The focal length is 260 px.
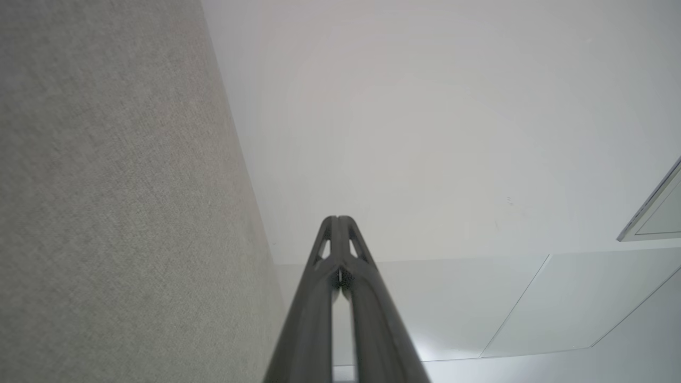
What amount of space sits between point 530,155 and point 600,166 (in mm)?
188

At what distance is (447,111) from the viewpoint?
0.559m

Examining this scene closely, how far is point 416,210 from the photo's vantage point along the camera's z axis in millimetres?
727

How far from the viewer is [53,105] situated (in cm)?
12.7

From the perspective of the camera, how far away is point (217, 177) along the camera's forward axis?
29.7 cm

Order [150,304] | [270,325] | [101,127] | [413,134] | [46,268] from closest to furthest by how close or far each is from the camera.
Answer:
[46,268] < [101,127] < [150,304] < [270,325] < [413,134]

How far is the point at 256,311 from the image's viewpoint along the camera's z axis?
39.7 cm

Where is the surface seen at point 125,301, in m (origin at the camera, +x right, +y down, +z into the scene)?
(-0.142, 0.078, 0.169)

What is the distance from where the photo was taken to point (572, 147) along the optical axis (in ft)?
1.907

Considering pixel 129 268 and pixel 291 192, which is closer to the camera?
pixel 129 268

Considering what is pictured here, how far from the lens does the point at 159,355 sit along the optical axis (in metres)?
0.199

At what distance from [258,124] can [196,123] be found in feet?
1.049

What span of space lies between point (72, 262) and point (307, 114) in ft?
1.546

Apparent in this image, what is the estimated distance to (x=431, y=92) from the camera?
535 millimetres

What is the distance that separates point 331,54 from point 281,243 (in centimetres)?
56.6

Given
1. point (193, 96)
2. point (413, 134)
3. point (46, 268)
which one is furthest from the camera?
point (413, 134)

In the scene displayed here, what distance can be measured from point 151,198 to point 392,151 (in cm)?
51.1

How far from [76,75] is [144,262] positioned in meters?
0.126

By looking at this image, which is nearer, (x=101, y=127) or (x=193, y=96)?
(x=101, y=127)

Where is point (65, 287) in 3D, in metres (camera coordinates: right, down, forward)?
(-0.146, 0.055, 0.132)

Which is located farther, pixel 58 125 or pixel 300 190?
pixel 300 190

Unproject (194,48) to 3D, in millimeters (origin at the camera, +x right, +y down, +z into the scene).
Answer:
(-148, -140, 265)

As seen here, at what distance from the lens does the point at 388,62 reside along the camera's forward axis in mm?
498
